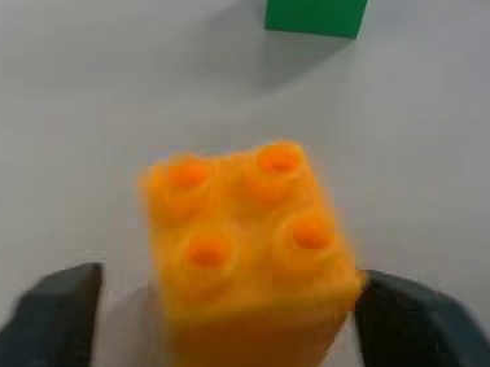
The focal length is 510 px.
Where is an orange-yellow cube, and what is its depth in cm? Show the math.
Location: (259, 282)
Endpoints: (158, 279), (350, 251)
Span in the image = √((350 - 158)² + (279 - 251)²) = 194 px
Actual span ≈ 3.2 cm
Distance from the camera = focal length · actual span / span in the image = 510 · 3.2 / 194 = 8.4 cm
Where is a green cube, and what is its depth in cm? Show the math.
Location: (302, 5)
Endpoints: (267, 2), (364, 11)
Span in the image = √((364 - 267)² + (11 - 2)²) = 97 px
Actual span ≈ 3.1 cm
Distance from the camera = focal length · actual span / span in the image = 510 · 3.1 / 97 = 16.3 cm
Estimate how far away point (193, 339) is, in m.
0.086
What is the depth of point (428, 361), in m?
0.073
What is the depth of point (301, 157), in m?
0.093
